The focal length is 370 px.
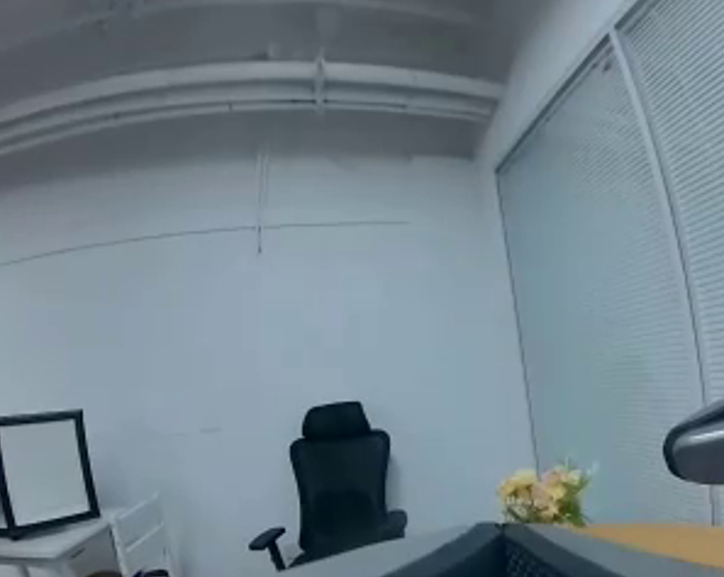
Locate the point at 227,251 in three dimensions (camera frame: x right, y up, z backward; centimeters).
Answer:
(-76.7, 21.4, -221.6)

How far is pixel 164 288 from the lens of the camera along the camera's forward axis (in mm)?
2151

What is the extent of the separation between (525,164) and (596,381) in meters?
1.181

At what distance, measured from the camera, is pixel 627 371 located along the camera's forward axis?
104.5 cm

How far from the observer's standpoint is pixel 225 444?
1948mm

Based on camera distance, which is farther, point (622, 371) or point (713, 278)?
point (622, 371)

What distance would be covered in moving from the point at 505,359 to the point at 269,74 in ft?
6.581

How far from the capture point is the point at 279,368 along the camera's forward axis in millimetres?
2051

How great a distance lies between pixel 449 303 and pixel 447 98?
47.22 inches

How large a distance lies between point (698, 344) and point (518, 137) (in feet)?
4.647

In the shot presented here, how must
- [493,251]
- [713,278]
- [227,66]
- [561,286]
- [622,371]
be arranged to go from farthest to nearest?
1. [493,251]
2. [227,66]
3. [561,286]
4. [622,371]
5. [713,278]

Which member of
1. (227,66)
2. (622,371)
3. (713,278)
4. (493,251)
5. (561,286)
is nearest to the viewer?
(713,278)

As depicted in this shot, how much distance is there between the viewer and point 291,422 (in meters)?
1.980

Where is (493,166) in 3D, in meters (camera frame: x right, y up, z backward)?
(0.741, 0.751, -2.085)

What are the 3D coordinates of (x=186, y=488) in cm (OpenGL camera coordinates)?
(-101.9, -102.6, -188.5)

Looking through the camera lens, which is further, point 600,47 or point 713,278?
point 600,47

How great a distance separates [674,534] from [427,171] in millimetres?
2323

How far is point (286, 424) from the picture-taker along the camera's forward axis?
1.977m

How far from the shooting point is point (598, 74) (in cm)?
116.1

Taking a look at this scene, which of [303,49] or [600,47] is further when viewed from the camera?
[303,49]

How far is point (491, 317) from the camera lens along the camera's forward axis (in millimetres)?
2102

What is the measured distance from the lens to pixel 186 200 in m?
2.290

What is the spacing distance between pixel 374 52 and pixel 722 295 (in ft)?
8.131
